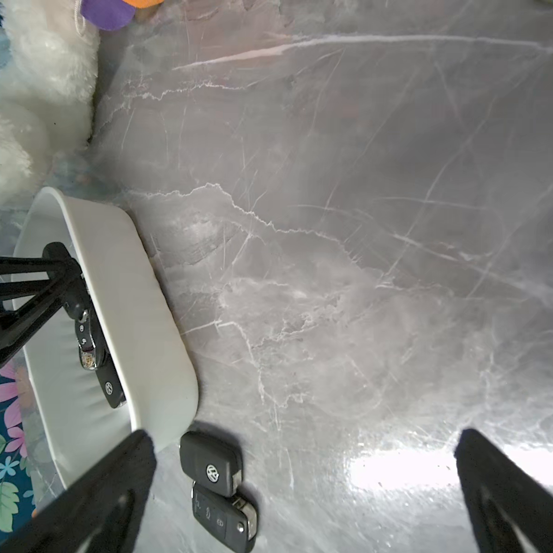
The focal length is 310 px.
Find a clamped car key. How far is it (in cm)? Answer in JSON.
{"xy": [228, 516], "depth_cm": 23.4}
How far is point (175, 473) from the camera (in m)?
0.295
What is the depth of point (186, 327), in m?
0.275
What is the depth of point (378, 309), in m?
0.180
